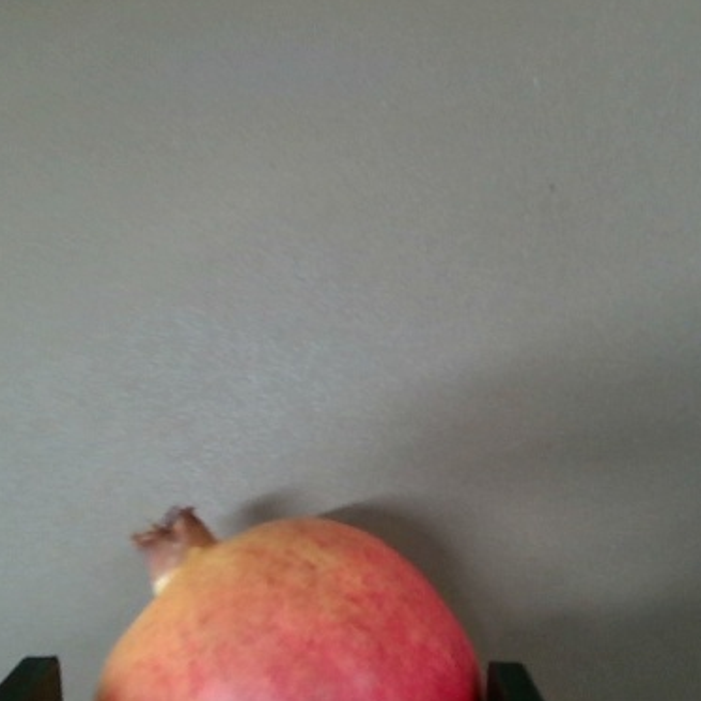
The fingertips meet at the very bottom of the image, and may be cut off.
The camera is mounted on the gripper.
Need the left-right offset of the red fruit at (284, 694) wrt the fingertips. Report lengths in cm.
0.3 cm right
